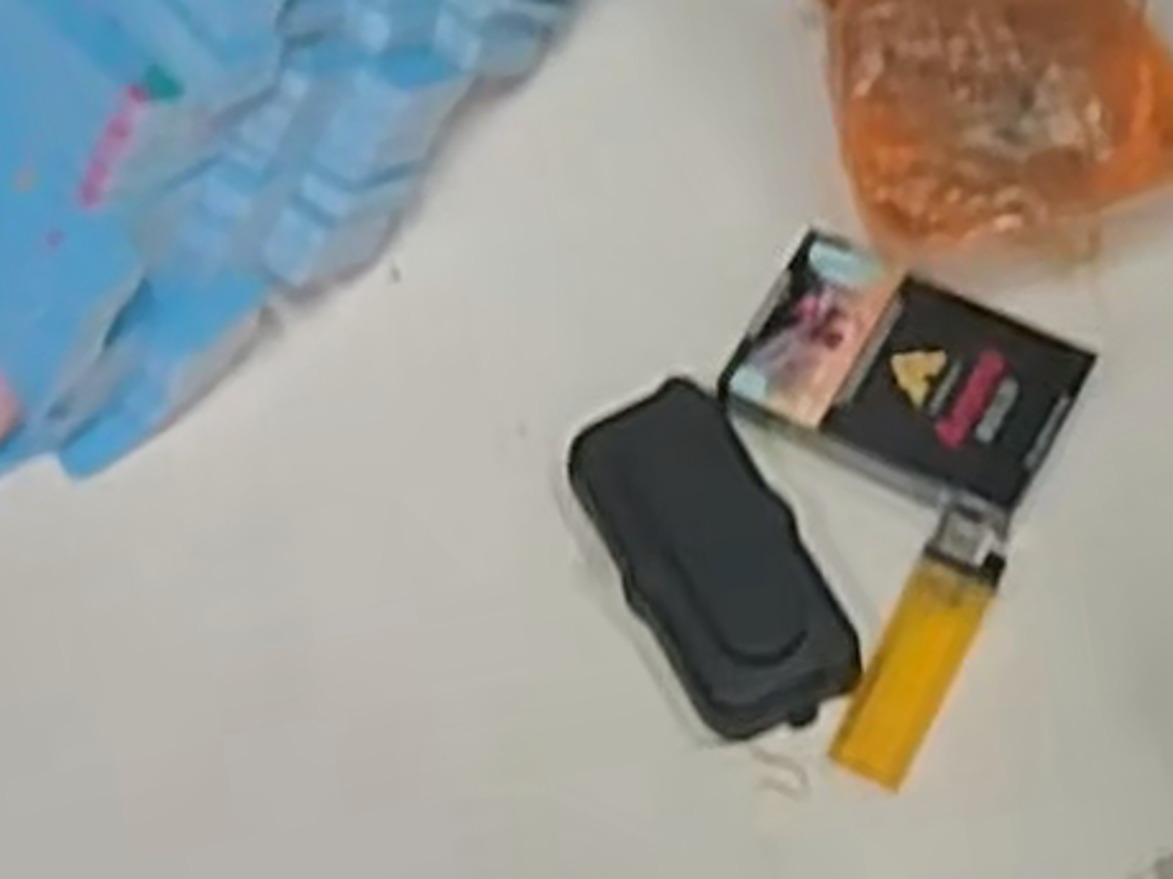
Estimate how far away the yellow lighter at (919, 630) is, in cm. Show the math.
Edge pixels: (988, 512), (861, 780)
True size ~ 8.6 cm
Size in the image = sqrt((988 - 861)**2 + (780 - 512)**2) = 297 px
Focal length ~ 1960 px
Depth = focal length * true size / size in the image = 1960 * 8.6 / 297 = 56.8 cm
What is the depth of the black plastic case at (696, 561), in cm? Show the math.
Edge pixels: (628, 404), (809, 726)
True size ~ 10.8 cm
Size in the image = sqrt((809 - 628)**2 + (726 - 404)**2) = 369 px
Depth = focal length * true size / size in the image = 1960 * 10.8 / 369 = 57.4 cm
